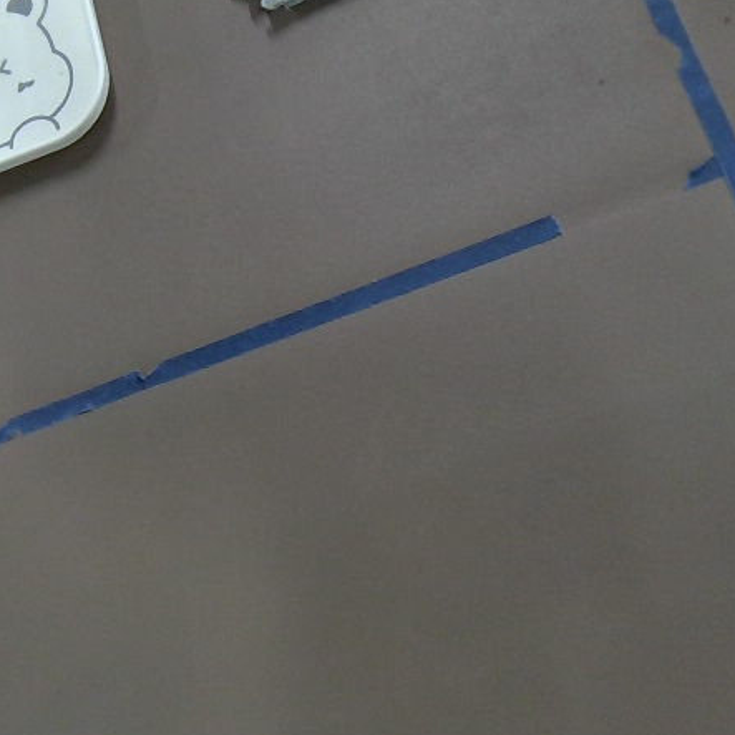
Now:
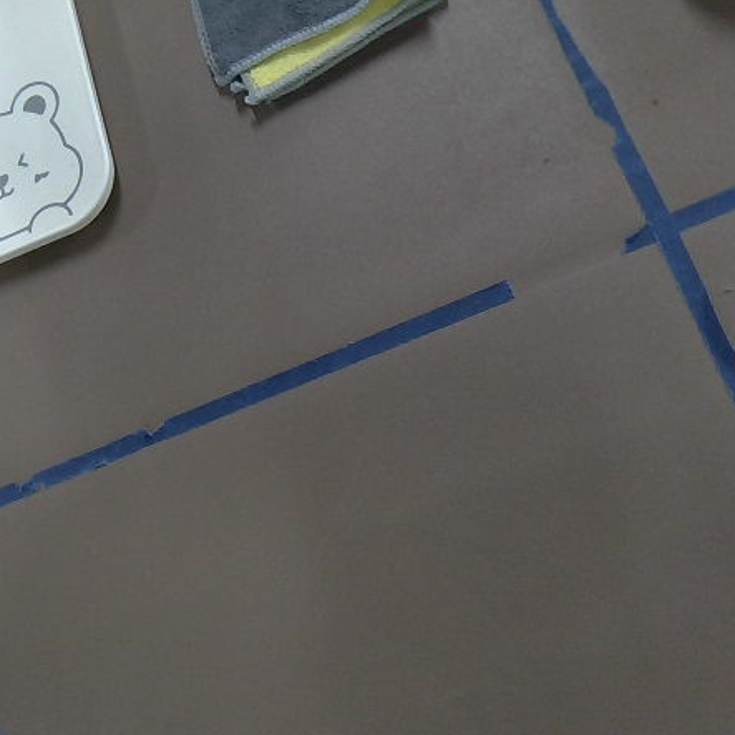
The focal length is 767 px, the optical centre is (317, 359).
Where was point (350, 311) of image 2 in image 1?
[374, 245]
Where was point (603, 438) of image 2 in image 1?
[656, 394]
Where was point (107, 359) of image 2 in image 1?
[95, 292]
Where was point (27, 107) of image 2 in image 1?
[11, 6]
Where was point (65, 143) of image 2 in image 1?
[54, 49]
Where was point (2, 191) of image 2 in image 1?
out of view
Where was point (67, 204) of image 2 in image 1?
[54, 118]
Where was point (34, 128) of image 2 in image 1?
[18, 31]
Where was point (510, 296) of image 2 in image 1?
[556, 232]
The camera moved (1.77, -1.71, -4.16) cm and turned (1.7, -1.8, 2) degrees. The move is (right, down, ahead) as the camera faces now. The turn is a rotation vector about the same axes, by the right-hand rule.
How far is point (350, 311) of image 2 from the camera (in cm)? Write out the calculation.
In image 1: (374, 245)
Lens distortion: small
Without the rotation = (374, 245) rotated by (-1.7, 1.8, -2) degrees = (394, 266)
Disparity in y = 266 - 311 = -45 px
Pixels from centre = 266 - 359 = -93 px
Depth = (focal length * move down - pixels from centre * move ahead) / disparity = (767 * (-1.71) - (-93) * (-4.16)) / (-45) = (-1311.57 - 386.88) / (-45) = -1698.45 / (-45) = 37.7 cm
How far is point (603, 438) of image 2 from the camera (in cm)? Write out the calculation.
In image 1: (656, 394)
Lens distortion: small
Without the rotation = (656, 394) rotated by (-1.7, 1.8, -2) degrees = (687, 405)
Disparity in x = 687 - 603 = 84 px
Pixels from centre = 687 - 317 = 370 px
Depth = (focal length * move right - pixels from centre * move ahead) / disparity = (767 * 1.77 - 370 * (-4.16)) / 84 = (1357.59 - (-1539.2)) / 84 = 2896.79 / 84 = 34.5 cm
